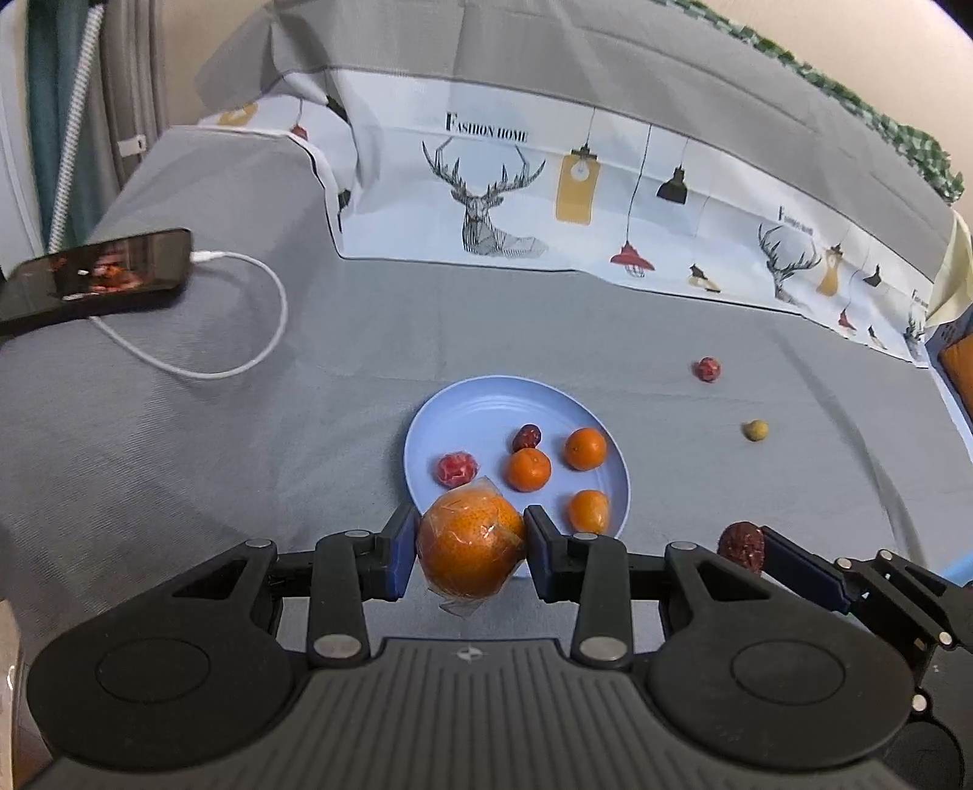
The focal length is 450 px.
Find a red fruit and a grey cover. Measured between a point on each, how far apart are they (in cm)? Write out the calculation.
Red fruit: pixel (457, 467), depth ~ 35.5 cm
Grey cover: pixel (133, 473), depth ~ 18.5 cm
Difference in the image plane ~ 16.5 cm
Depth difference = 35.5 - 18.5 = 17.0 cm
Total distance = sqrt(difference in the image plane**2 + depth difference**2) = sqrt(16.5**2 + 17.0**2) = 23.7 cm
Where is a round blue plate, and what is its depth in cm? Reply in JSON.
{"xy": [478, 415], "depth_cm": 41.4}
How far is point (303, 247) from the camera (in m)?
0.414
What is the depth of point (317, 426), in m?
0.372
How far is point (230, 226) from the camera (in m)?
0.301
